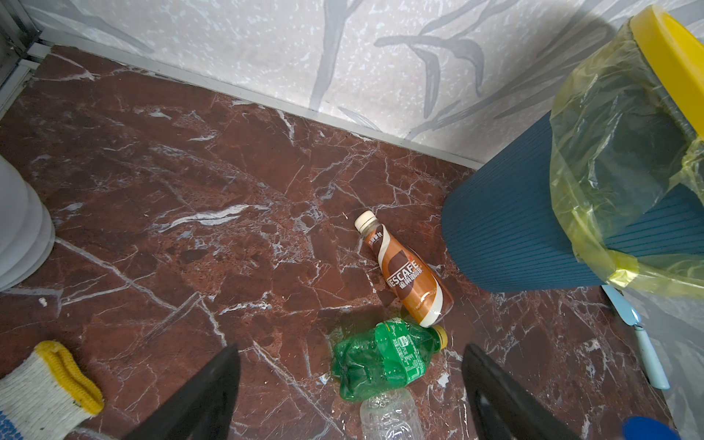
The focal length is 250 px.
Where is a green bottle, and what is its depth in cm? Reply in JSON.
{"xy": [382, 358], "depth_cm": 28.6}
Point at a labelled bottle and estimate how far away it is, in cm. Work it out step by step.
Pixel: (414, 281)
Opposite edges: (385, 278), (416, 254)
Span in the image = sqrt((416 - 385)^2 + (278 - 254)^2) = 39 px
Real span: about 5.2 cm
Distance = focal length * real span / span in the image = 250 * 5.2 / 39 = 33.3 cm
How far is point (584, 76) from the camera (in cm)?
25.1
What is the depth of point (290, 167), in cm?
37.6
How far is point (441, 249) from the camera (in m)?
0.430
